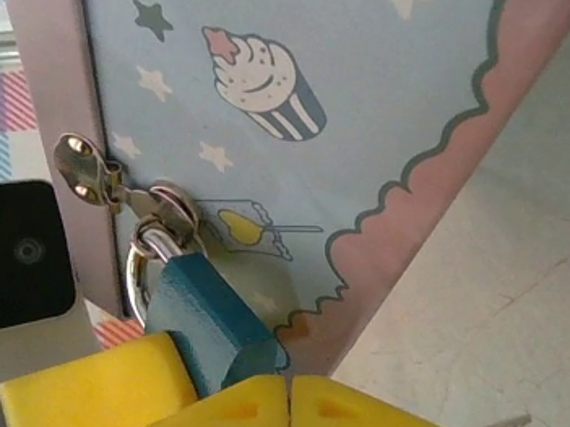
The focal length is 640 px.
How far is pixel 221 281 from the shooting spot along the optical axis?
11.5 centimetres

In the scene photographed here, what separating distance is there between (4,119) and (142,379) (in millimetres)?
803

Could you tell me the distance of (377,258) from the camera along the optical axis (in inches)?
3.92

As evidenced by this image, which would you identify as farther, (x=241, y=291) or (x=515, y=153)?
(x=515, y=153)

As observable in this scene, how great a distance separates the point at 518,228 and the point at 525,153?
0.086 feet

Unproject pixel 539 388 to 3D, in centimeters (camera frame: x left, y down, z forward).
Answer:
(-8.6, 5.9, 22.0)

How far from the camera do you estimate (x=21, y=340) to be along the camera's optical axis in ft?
0.606

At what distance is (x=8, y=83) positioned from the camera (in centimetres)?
83.9

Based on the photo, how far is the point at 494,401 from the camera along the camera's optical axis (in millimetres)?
249

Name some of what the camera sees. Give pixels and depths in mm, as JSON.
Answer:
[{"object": "teal padlock", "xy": [202, 306], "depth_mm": 111}]

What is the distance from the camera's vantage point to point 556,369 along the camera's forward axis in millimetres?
210

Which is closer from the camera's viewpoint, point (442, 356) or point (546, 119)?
point (546, 119)

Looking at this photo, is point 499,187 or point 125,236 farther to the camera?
point 499,187

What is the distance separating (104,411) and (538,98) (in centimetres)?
15.4

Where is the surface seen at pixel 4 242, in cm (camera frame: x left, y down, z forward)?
(8.2, 0.8, 18.6)

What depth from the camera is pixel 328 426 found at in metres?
0.076

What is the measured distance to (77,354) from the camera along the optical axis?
192 mm
